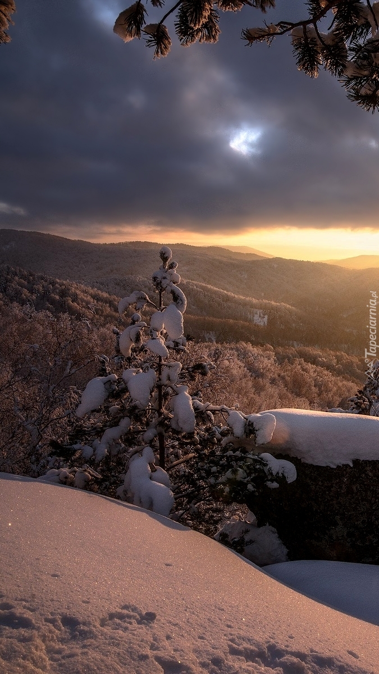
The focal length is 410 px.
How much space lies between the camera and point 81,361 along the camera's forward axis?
37.6ft

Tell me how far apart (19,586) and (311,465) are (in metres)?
3.46

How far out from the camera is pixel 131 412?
4668mm

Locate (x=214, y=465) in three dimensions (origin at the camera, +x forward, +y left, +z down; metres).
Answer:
(4.57, -0.28, 1.45)

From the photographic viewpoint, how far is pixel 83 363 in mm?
12500

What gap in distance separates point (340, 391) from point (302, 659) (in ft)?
89.6

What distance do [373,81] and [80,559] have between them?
3.93 m

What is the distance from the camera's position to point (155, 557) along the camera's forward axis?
257 centimetres

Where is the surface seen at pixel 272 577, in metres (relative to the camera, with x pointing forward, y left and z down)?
(3.14, -0.64, 1.86)

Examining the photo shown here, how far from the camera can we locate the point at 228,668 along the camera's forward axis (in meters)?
1.63

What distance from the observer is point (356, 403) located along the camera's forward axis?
35.8ft

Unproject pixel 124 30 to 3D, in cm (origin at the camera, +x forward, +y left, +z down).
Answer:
(312, 50, -235)

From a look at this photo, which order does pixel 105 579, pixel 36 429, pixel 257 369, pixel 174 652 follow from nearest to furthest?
pixel 174 652 → pixel 105 579 → pixel 36 429 → pixel 257 369

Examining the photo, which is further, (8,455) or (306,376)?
(306,376)

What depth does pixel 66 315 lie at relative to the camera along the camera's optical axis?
13398 millimetres

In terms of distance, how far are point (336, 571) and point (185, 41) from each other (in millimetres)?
4855

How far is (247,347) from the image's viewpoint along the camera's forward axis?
1371 inches

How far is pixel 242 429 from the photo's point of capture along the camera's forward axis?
432 cm

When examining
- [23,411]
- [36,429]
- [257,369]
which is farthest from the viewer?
[257,369]

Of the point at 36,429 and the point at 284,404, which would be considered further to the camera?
the point at 284,404

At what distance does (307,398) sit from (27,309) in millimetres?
17125

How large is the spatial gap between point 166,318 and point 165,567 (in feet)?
8.15

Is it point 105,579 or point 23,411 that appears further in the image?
point 23,411
